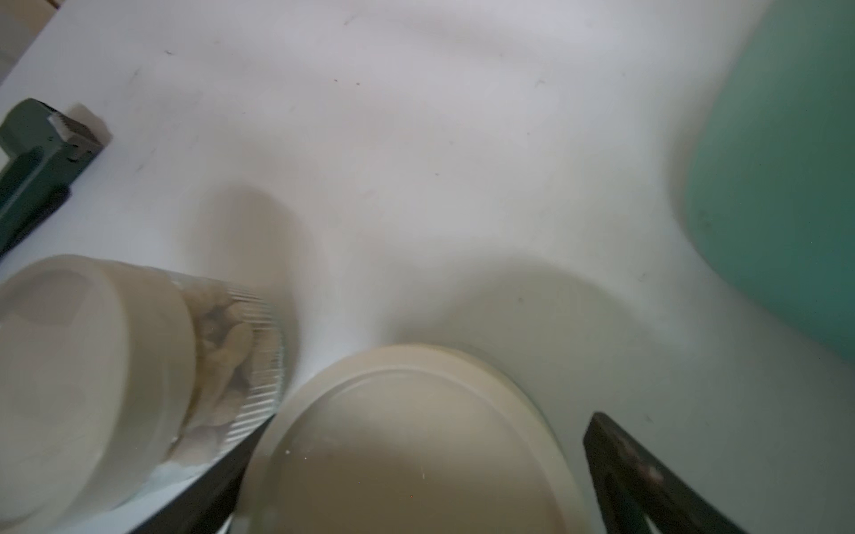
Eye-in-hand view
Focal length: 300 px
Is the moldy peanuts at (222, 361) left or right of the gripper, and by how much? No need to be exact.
Left 8 centimetres.
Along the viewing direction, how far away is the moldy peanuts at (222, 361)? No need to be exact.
~11 centimetres.
